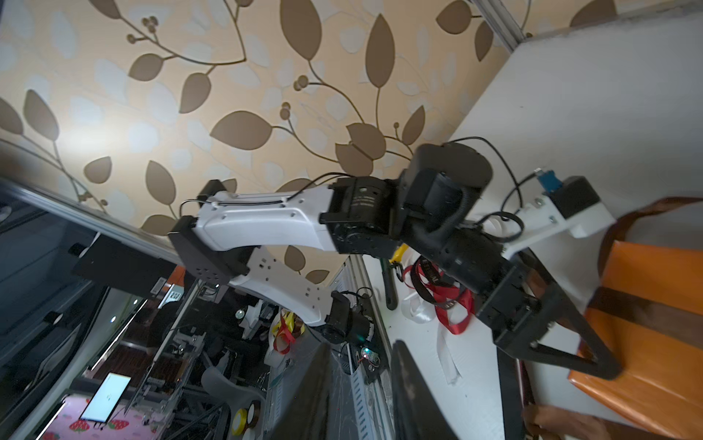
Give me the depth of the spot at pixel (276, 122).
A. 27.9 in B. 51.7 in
A

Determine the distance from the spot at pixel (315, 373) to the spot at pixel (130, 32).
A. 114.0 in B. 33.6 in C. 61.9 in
B

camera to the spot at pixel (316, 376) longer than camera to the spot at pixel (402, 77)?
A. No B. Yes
A

